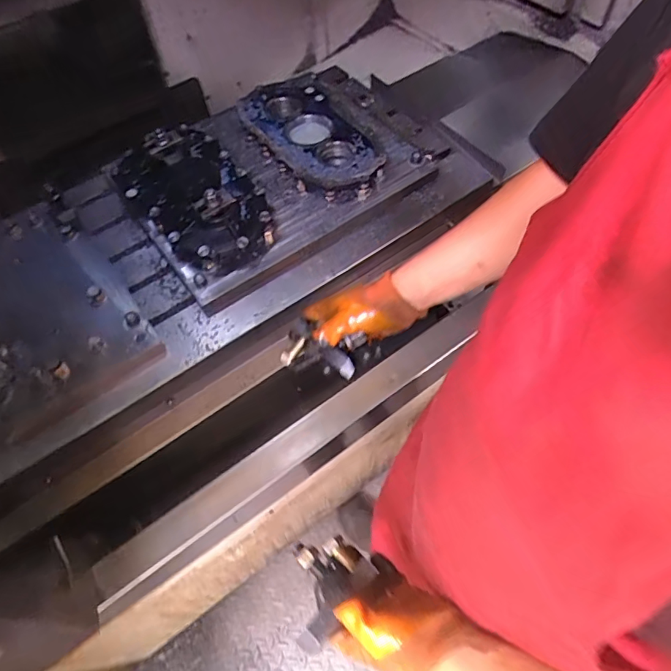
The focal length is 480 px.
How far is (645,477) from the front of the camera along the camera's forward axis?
207 millimetres

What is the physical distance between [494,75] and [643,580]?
154.1cm

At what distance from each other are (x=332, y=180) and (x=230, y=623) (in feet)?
3.739

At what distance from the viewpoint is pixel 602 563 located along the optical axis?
0.225 metres

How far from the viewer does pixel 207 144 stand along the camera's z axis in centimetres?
110.6

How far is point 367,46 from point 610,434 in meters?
2.280

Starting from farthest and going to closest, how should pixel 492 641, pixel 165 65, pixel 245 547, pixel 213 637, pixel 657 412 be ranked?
1. pixel 165 65
2. pixel 213 637
3. pixel 245 547
4. pixel 492 641
5. pixel 657 412

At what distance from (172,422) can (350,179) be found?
0.612m

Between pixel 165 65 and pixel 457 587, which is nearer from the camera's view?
pixel 457 587

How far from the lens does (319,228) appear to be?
3.323 feet

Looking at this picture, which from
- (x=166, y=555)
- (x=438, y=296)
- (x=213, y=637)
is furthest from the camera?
(x=213, y=637)

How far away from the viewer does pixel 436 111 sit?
1.313m

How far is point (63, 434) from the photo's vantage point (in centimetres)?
83.0

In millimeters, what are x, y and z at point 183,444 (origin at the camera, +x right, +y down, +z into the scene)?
(-302, 218, 959)

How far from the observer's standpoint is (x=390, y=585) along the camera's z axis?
0.498 meters

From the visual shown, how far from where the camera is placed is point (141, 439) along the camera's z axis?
3.018 feet

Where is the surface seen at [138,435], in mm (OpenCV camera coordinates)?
(-377, 191, 920)

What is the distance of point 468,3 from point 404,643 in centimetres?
205.0

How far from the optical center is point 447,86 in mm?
1386

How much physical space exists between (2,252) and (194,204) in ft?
1.583

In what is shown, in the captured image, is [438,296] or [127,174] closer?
[438,296]

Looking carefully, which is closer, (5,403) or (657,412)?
(657,412)

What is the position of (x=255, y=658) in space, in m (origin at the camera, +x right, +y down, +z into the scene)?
(-0.203, 0.821, 1.224)
